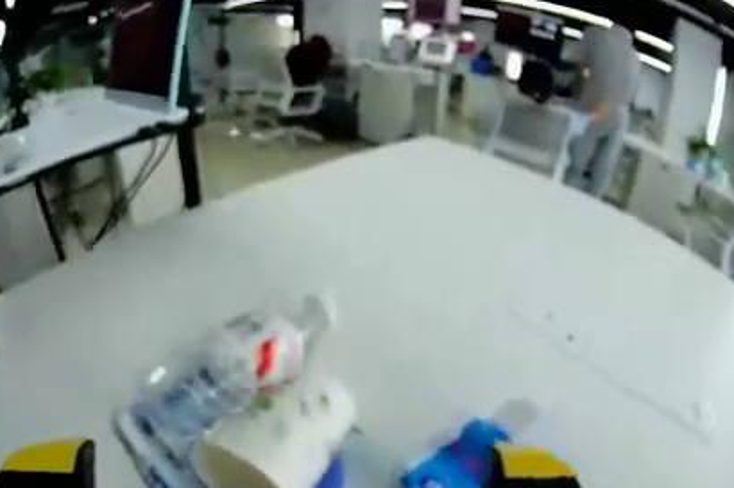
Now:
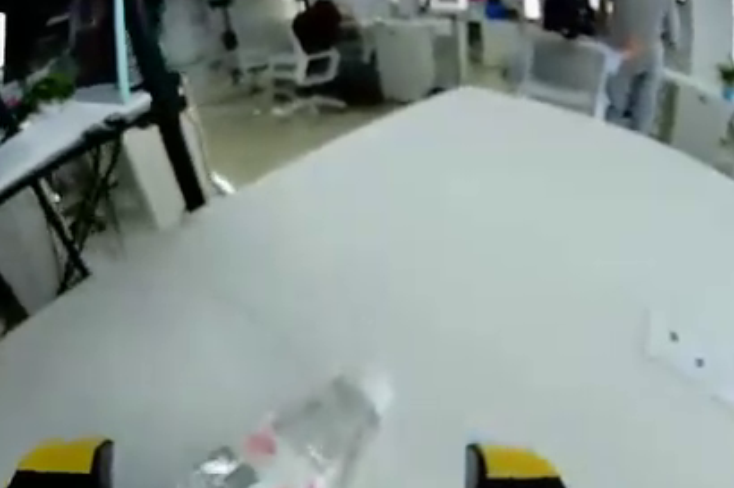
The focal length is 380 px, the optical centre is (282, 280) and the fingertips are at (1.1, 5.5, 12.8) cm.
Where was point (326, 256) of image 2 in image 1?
[303, 245]
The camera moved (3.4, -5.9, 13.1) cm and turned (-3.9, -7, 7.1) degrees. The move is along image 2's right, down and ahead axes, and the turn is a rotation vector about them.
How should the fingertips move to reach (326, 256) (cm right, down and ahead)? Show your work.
Same point in image 1: (303, 245)
Lens distortion: small
With the camera's turn undone = (303, 245) rotated by (3.9, 7, -7.1) degrees = (344, 213)
Disparity in y = 213 - 256 = -43 px
Pixels from centre = 213 - 280 = -67 px
Depth = (focal length × move down - pixels from centre × move ahead) / disparity = (380 × (-5.9) - (-67) × 13.1) / (-43) = (-2242 - (-877.7)) / (-43) = -1364.3 / (-43) = 31.7 cm
Right of the camera = (x - centre x) × depth / focal length = (326 - 282) × 31.7 / 380 = 3.7 cm
Down from the camera = (y - centre y) × depth / focal length = (256 - 280) × 31.7 / 380 = -2.0 cm
Offset = (right, down, depth) - fingertips = (3.7, -2.0, 31.7) - (1.1, 5.5, 12.8) = (2.6, -7.5, 18.9) cm
If I closed now, would that point be between the fingertips? no
